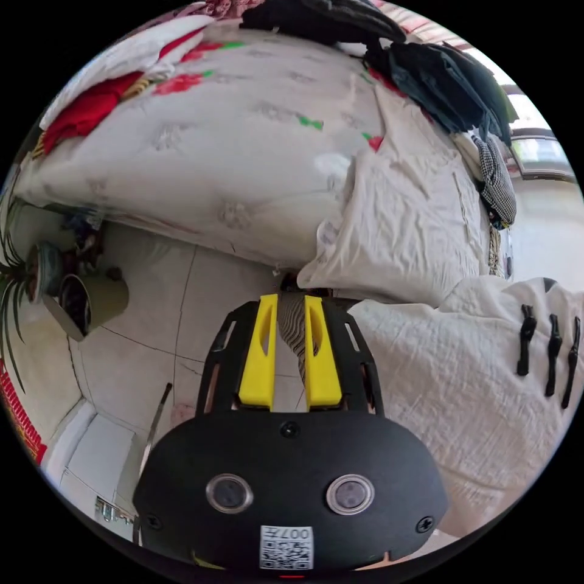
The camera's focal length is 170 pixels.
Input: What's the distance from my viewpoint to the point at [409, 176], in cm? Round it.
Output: 21 cm
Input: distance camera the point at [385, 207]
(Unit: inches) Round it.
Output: 7 in
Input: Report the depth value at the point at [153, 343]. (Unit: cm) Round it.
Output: 65 cm
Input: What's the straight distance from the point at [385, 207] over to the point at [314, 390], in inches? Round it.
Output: 9 in
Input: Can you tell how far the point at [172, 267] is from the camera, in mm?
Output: 681 mm
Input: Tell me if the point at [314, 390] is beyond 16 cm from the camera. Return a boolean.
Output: False
